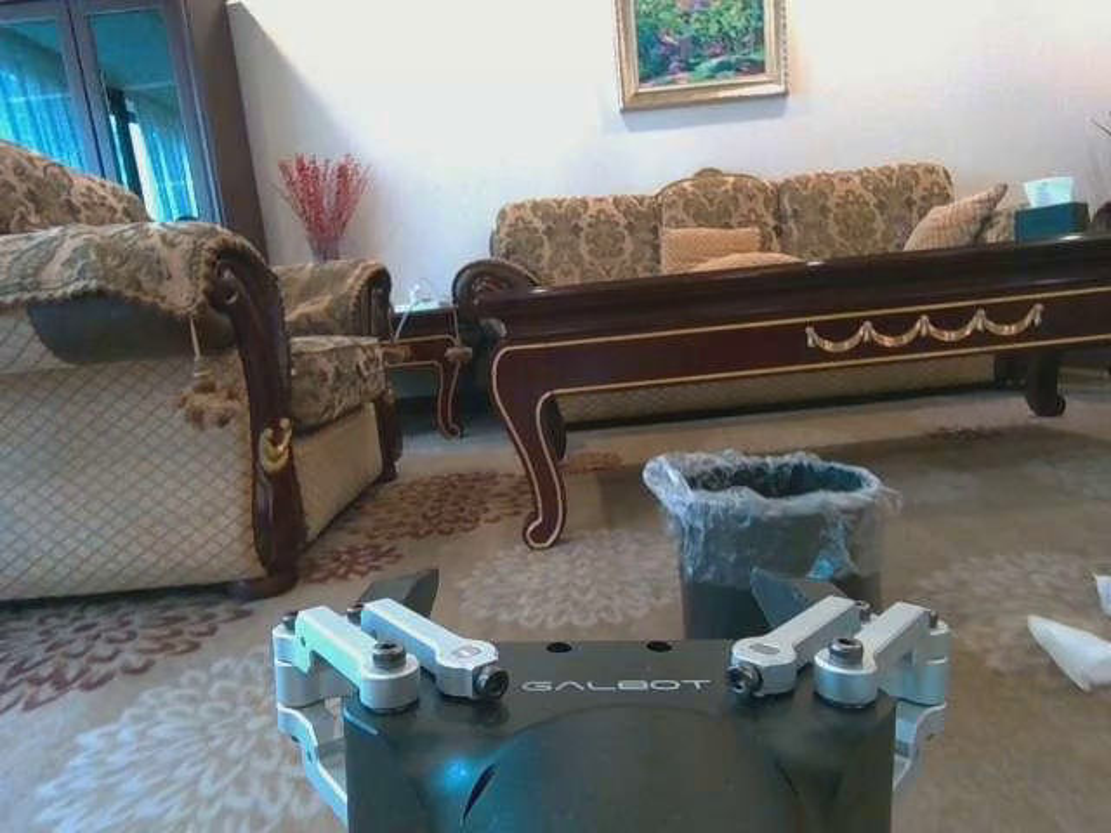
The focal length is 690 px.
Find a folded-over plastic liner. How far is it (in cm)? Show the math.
Location: (795, 512)
Opposite edges: (672, 522), (887, 515)
Apparent size = √((887 - 672)² + (522 - 515)²) = 215 px
Physical size ≈ 21.4 cm
Depth = focal length · physical size / apparent size = 690 · 21.4 / 215 = 68.7 cm
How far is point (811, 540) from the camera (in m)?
0.654
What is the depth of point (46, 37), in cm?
286.8
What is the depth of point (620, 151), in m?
3.304
